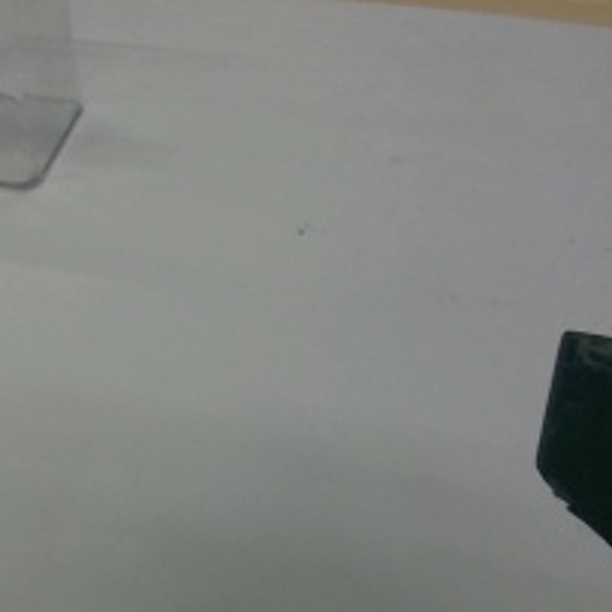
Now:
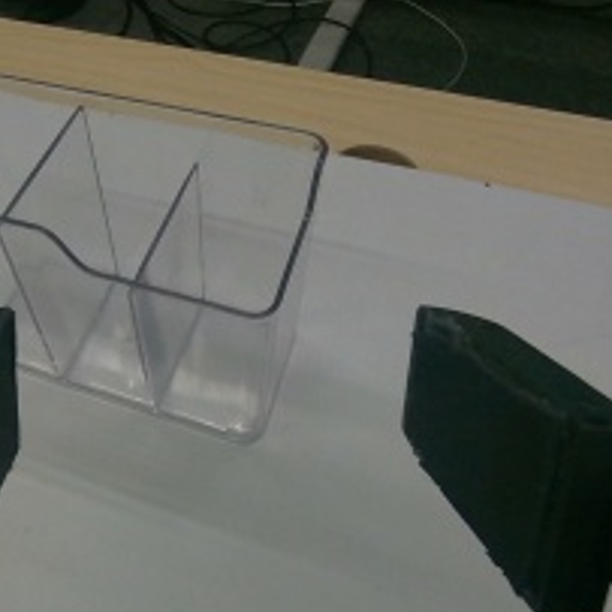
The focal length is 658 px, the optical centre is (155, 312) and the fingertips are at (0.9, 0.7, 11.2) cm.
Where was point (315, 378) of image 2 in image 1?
[98, 139]
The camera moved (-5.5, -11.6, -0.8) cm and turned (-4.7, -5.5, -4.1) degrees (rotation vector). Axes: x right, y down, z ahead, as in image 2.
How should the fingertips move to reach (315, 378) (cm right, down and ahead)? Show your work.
In image 1: (98, 139)
Lens distortion: small
Without the rotation = (98, 139) rotated by (4.7, 5.5, 4.1) degrees = (175, 79)
Shift in y = 79 − 378 = -299 px
Pixels from centre = 79 − 312 = -233 px
Depth = (focal length × move down − pixels from centre × move ahead) ÷ shift = (658 × (-11.6) − (-233) × (-0.8)) ÷ (-299) = (-7632.8 − 186.4) ÷ (-299) = -7819.2 ÷ (-299) = 26.2 cm
Right of the camera = (x − centre x) × depth ÷ focal length = (315 − 155) × 26.2 ÷ 658 = 6.4 cm
Down from the camera = (y − centre y) × depth ÷ focal length = (378 − 312) × 26.2 ÷ 658 = 2.6 cm
From the fingertips = (right, down, depth) − fingertips = (6.4, 2.6, 26.2) − (0.9, 0.7, 11.2) = (5.5, 1.9, 15.0) cm
Between the fingers? no
